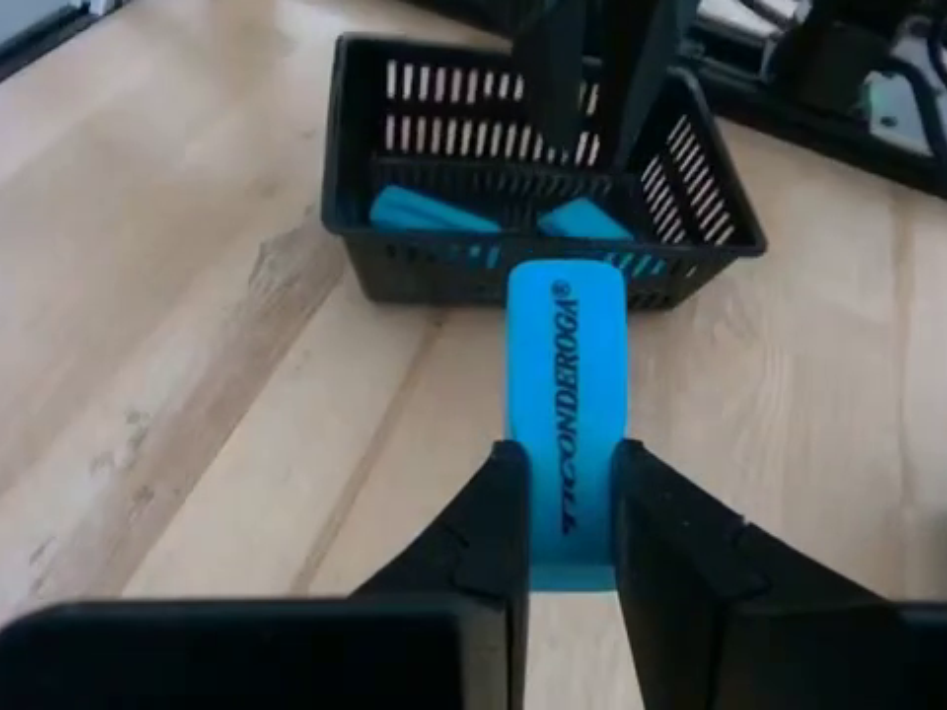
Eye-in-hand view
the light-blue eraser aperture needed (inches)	0.8
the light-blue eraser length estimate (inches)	2.2
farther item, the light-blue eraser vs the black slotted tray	black slotted tray
